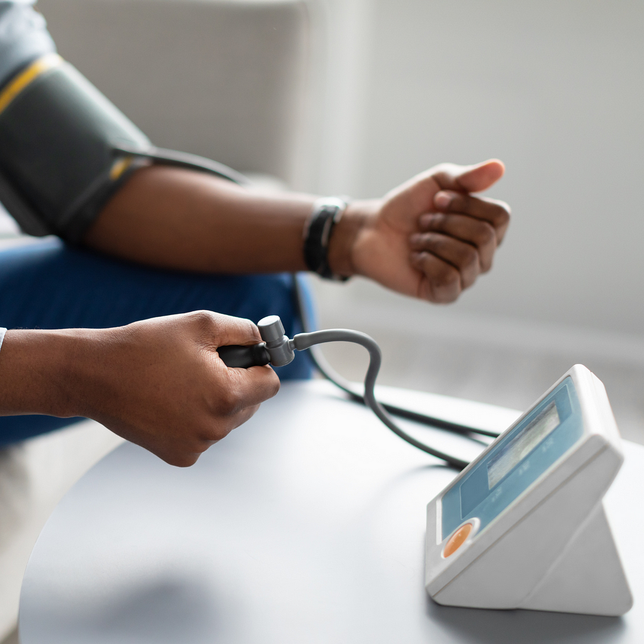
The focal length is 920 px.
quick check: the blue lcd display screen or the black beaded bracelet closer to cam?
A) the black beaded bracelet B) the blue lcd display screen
B)
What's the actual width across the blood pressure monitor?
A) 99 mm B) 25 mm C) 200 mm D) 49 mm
A)
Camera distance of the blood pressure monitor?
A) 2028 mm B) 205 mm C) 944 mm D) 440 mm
D)
